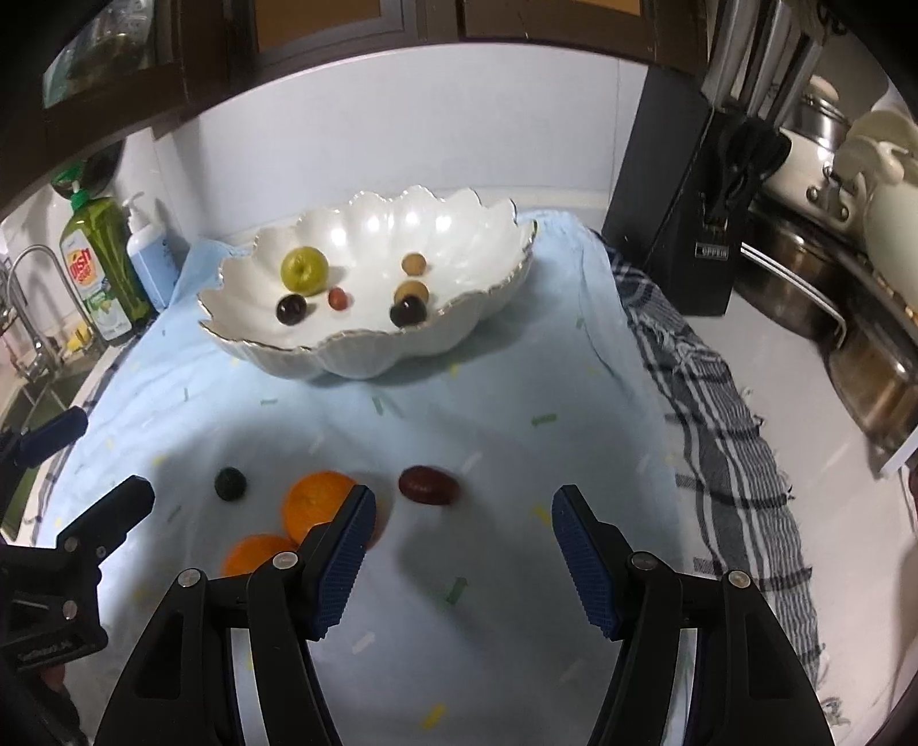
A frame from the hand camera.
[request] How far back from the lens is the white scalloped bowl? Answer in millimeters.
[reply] 184 millimeters
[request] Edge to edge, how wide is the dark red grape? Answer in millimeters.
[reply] 20 millimeters
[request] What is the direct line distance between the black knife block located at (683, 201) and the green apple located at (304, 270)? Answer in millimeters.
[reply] 335 millimeters
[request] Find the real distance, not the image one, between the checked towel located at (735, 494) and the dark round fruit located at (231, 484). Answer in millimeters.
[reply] 303 millimeters
